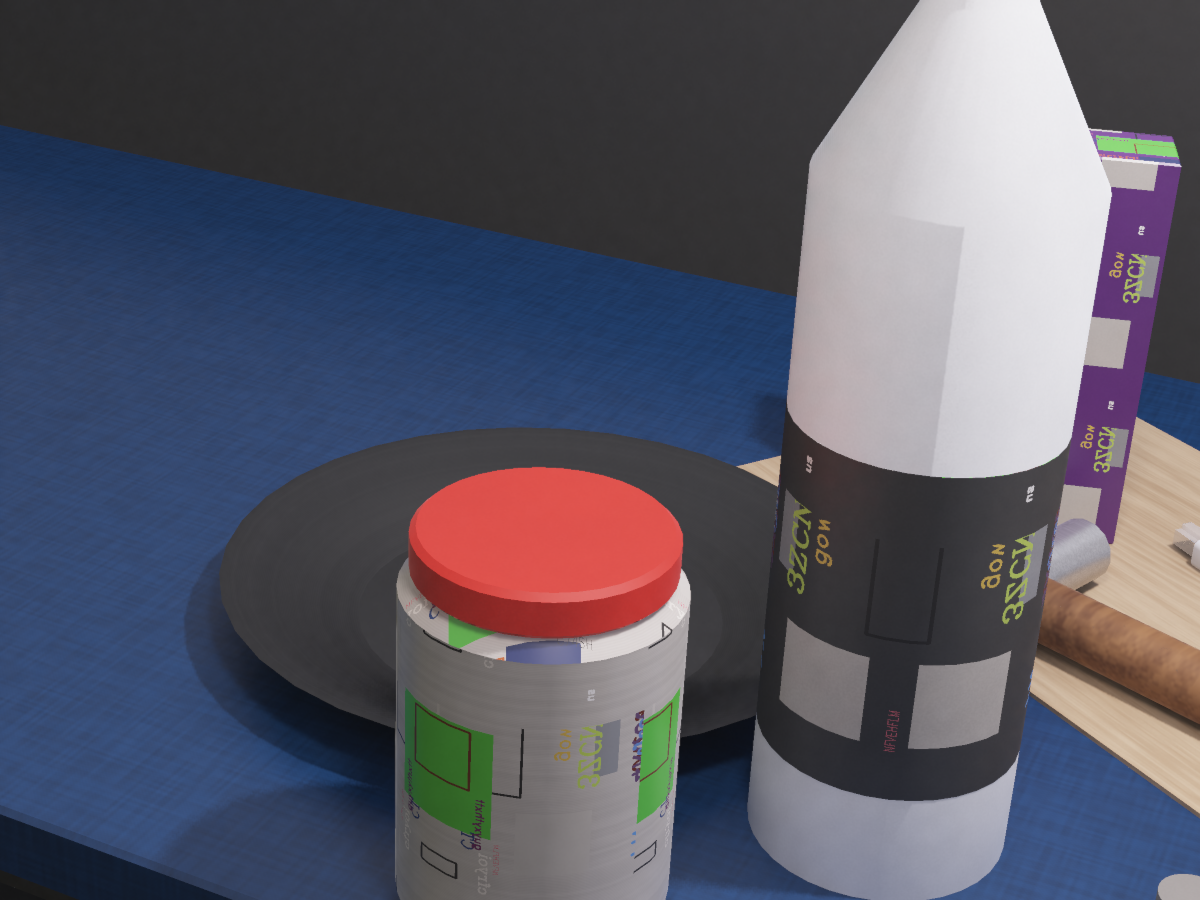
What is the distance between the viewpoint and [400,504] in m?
0.877

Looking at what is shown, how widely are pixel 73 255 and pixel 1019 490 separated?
2.246 ft

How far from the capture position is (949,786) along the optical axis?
655 mm

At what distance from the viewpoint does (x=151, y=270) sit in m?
1.129

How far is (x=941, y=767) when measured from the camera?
0.650m

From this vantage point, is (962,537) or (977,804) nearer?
(962,537)

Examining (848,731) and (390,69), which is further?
(390,69)

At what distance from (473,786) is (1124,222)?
1.271ft

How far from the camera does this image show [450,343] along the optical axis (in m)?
1.060

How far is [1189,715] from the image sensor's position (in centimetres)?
76.4

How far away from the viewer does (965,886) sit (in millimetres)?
680

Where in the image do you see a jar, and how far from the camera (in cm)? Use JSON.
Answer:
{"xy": [538, 690], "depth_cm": 58.3}

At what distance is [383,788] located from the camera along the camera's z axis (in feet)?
2.344

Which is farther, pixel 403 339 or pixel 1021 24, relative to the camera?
pixel 403 339

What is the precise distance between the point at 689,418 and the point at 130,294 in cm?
31.7

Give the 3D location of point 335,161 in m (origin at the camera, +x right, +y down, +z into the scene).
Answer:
(-0.177, -0.193, 1.383)

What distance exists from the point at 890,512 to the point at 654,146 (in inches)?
27.44

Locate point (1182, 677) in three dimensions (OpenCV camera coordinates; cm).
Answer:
(21.5, 8.4, 76.2)
